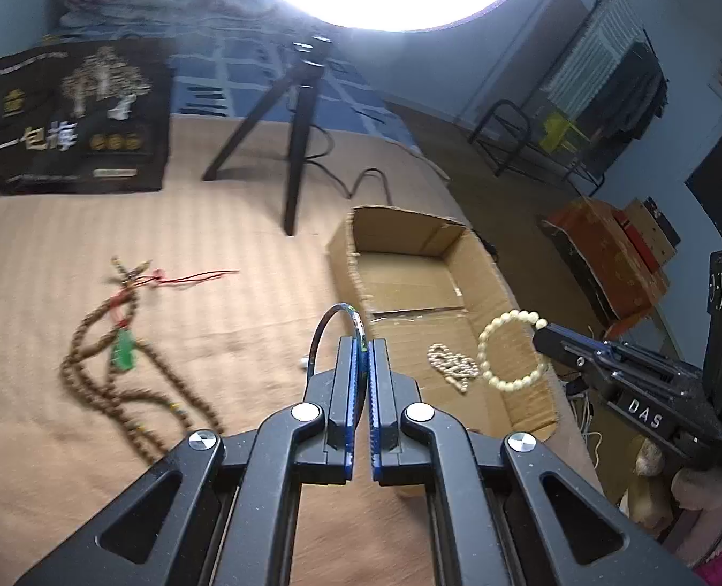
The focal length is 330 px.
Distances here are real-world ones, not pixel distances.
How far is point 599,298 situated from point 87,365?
5.904 feet

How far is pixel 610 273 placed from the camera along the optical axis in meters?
1.247

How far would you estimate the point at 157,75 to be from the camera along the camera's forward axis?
0.682 feet

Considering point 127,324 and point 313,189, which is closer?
point 127,324

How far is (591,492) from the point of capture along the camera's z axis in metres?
0.048

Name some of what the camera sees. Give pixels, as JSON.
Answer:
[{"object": "thin dark bangle", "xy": [327, 316]}, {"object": "tan bed cover", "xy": [38, 258]}]

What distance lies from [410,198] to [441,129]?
157.0 centimetres

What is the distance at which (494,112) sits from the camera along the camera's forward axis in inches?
69.16

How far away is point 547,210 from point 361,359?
2076mm

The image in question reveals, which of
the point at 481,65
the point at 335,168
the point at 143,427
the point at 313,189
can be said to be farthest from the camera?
the point at 481,65

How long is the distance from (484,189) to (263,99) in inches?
56.77

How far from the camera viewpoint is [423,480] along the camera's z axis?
74mm

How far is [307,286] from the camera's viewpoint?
316 millimetres

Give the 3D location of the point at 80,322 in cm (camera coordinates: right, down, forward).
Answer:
(-22.4, 3.0, 19.3)

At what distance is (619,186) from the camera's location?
207.9cm

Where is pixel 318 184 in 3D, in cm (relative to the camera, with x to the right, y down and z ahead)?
(-5.6, -14.1, 41.0)

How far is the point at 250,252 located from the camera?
0.307m

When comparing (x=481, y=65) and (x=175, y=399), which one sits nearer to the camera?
(x=175, y=399)
